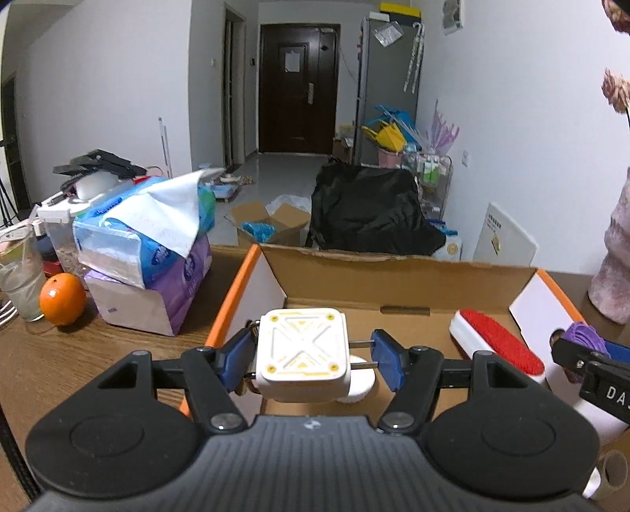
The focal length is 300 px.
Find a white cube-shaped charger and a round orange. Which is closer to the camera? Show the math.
White cube-shaped charger: pixel (302, 354), depth ≈ 12.1 cm
Round orange: pixel (62, 297), depth ≈ 23.2 cm
Comparison: 12.1 < 23.2
Answer: white cube-shaped charger
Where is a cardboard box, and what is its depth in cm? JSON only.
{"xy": [289, 219], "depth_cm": 171.6}
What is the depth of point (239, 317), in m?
0.212
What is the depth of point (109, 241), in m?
0.210
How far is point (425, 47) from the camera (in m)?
1.933
